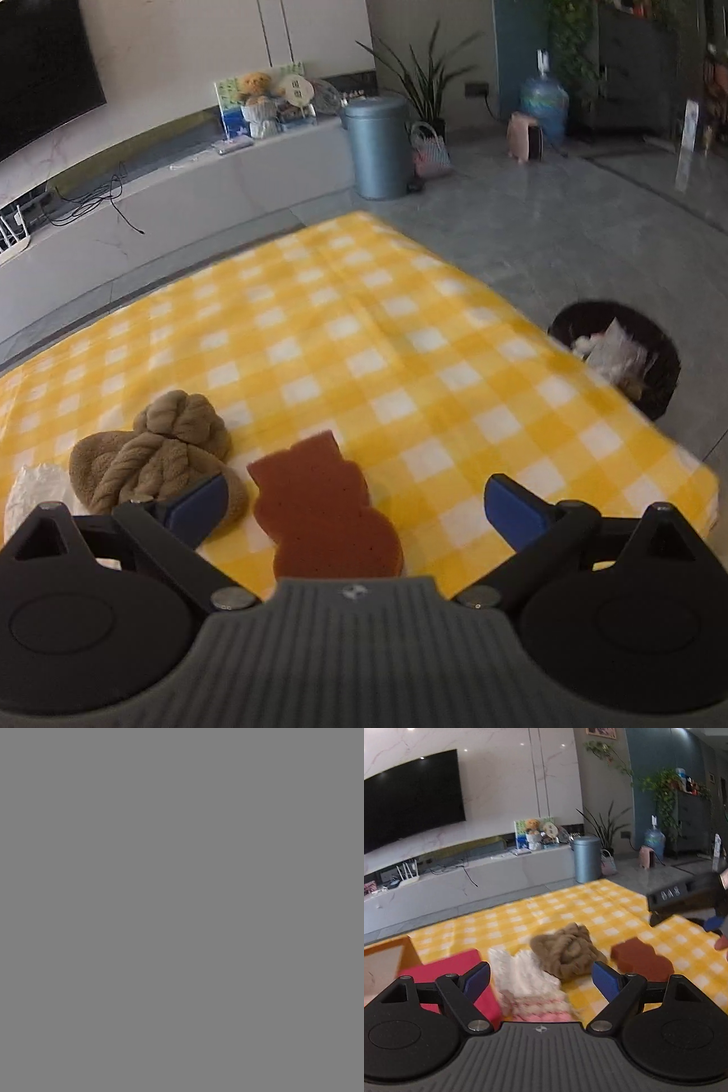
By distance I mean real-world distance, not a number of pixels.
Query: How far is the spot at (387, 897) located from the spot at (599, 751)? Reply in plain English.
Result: The distance from the spot at (387, 897) to the spot at (599, 751) is 246 cm.
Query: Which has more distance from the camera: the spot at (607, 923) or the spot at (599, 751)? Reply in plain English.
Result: Between the spot at (599, 751) and the spot at (607, 923), the greater distance from the camera belongs to the spot at (599, 751).
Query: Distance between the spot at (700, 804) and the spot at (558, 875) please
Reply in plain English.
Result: The real-world distance between the spot at (700, 804) and the spot at (558, 875) is approximately 254 cm.
